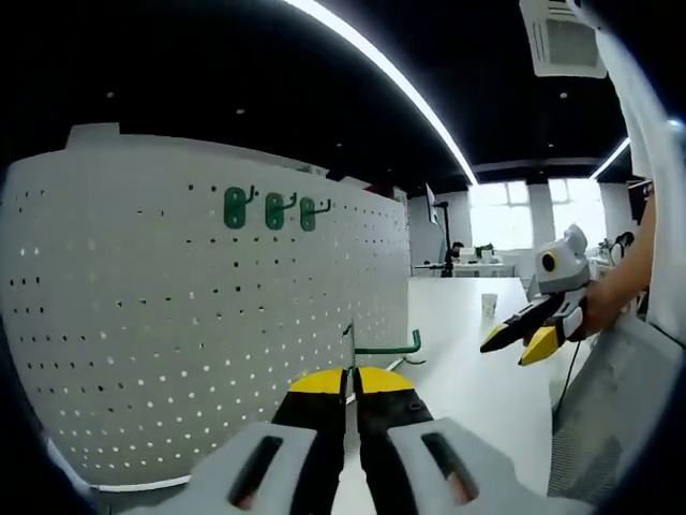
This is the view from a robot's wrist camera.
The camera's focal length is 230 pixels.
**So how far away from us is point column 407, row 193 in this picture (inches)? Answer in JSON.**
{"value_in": 217.1}

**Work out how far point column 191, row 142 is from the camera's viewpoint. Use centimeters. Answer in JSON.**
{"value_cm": 201.8}

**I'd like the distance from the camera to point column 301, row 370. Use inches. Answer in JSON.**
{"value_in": 10.9}

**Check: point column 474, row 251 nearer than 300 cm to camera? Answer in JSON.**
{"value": false}

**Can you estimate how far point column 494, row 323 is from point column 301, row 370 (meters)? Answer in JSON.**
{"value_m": 0.683}

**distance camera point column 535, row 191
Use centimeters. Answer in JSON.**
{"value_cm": 404.2}

